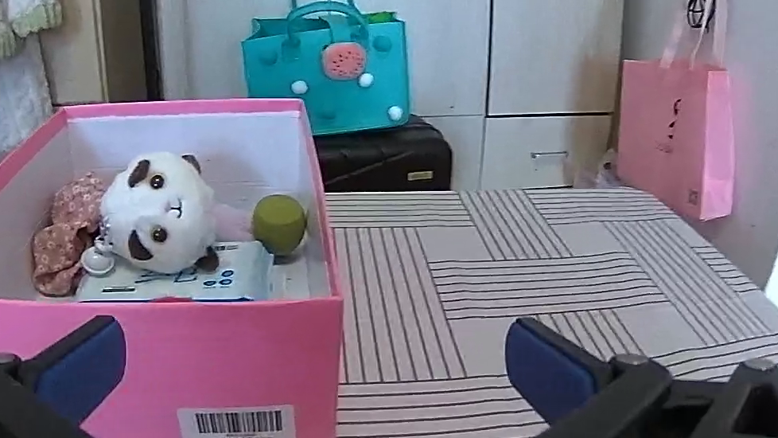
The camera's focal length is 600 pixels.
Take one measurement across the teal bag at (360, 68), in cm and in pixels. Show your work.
Real span ≈ 30.1 cm
Edges: (279, 18), (408, 99)
Span in pixels = √((408 − 279)² + (99 − 18)²) = 152 px
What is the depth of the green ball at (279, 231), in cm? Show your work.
Real span ≈ 4.4 cm
Edges: (279, 195), (279, 256)
Span in pixels = 256 − 195 = 61 px
Depth = focal length × real span ÷ span in pixels = 600 × 4.4 ÷ 61 = 43.3 cm
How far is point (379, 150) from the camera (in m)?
1.087
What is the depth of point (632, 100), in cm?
108.4
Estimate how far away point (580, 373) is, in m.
0.098
